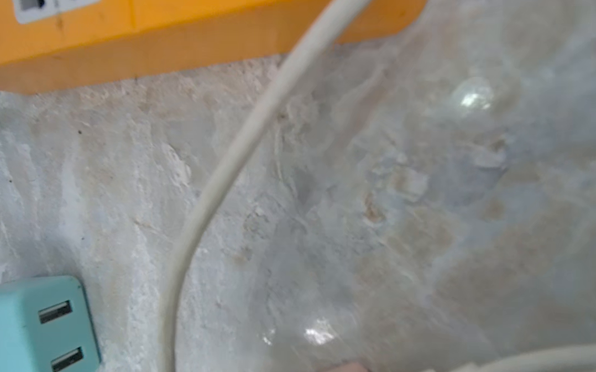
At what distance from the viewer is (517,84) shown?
7.9 cm

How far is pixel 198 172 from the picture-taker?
11.8 centimetres

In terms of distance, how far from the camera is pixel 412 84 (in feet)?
0.29

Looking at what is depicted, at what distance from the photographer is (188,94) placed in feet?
0.38

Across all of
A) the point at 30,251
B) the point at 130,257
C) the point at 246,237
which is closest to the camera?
the point at 246,237

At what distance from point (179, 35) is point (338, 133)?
1.66 inches

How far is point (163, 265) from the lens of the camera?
0.419 ft

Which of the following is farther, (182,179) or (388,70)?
(182,179)

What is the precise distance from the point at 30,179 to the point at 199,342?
0.10 meters

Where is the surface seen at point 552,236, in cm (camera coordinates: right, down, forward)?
(5.4, 1.0, 7.7)

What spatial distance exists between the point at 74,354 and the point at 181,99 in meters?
0.10

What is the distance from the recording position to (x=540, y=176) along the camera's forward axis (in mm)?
78

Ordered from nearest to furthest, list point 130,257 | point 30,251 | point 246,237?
1. point 246,237
2. point 130,257
3. point 30,251

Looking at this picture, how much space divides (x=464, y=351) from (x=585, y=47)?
65 millimetres

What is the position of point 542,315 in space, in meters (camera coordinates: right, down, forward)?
(0.054, 0.027, 0.078)

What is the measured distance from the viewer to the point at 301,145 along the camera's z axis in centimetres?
10.1

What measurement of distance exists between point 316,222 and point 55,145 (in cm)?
11.2

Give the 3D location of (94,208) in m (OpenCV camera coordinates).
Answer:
(-0.077, 0.009, 0.141)

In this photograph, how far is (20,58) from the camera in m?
0.10

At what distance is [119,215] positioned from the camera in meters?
0.14

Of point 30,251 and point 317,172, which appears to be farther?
point 30,251

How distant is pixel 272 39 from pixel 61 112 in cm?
9.8
